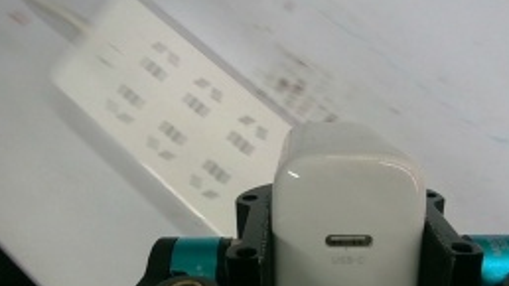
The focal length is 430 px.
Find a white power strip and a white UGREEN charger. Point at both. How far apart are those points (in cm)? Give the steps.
White power strip: at (180, 113), depth ≈ 29.2 cm
White UGREEN charger: at (348, 190), depth ≈ 8.5 cm
Difference across the image ≈ 10.3 cm
Depth difference = 29.2 − 8.5 = 20.7 cm
Straight-line distance = √(difference across the image² + depth difference²) = √(10.3² + 20.7²) = 23.1 cm
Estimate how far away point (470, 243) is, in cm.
8.1
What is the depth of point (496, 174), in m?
0.287
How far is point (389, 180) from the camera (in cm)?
8.4
